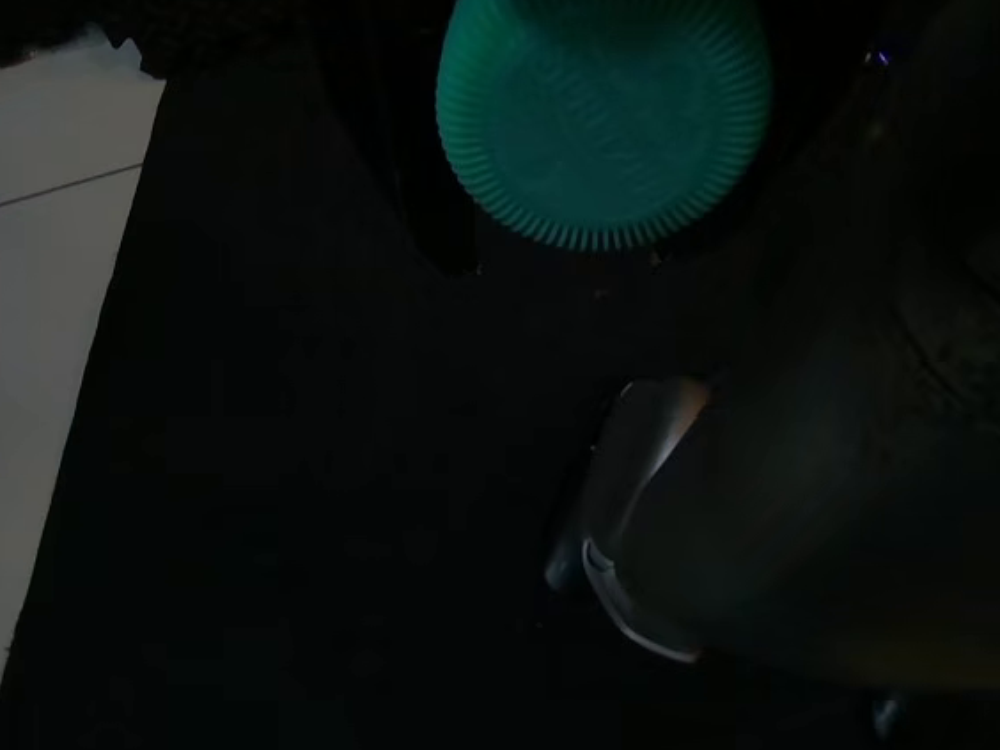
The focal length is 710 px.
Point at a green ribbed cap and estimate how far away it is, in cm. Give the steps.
Pixel: (603, 77)
Endpoints: (438, 78), (772, 78)
Size in the image = 772 - 438 = 334 px
True size ≈ 3.2 cm
Depth = focal length * true size / size in the image = 710 * 3.2 / 334 = 6.8 cm
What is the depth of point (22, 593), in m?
0.557
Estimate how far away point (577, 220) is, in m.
0.076
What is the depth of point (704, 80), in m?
0.067
